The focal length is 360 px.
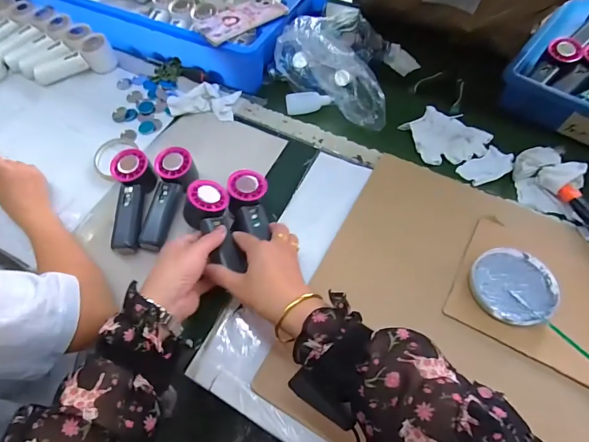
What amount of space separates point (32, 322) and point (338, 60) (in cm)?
60.7

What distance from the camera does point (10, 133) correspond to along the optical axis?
650mm

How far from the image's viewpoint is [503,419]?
0.899ft

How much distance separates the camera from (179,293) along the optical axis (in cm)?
38.2

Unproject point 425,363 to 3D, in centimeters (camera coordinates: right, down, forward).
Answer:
(10.7, 11.7, 30.1)

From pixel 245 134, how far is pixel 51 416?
1.575 ft

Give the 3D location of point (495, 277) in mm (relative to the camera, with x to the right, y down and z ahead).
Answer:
(267, 76, 491)

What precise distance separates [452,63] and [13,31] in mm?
926

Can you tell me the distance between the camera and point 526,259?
0.50 meters

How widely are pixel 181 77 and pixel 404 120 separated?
0.45 metres

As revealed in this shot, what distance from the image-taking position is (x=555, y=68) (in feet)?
2.22

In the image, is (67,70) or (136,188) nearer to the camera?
(136,188)

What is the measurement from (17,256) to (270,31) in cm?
55.3

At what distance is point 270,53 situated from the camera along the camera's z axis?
0.68m

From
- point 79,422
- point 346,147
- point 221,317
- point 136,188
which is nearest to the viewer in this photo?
point 79,422

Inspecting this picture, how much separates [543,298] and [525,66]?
485 mm

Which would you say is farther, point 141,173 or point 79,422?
point 141,173

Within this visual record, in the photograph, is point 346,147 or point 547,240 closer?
point 547,240

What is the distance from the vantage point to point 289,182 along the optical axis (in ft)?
1.92

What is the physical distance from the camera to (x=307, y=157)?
611 mm

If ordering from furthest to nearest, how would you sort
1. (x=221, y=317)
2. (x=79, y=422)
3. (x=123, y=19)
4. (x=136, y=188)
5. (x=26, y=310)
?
(x=123, y=19)
(x=136, y=188)
(x=221, y=317)
(x=26, y=310)
(x=79, y=422)

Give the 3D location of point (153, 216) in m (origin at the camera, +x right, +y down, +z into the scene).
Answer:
(-0.206, -0.007, 0.517)

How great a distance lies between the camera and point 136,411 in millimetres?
335
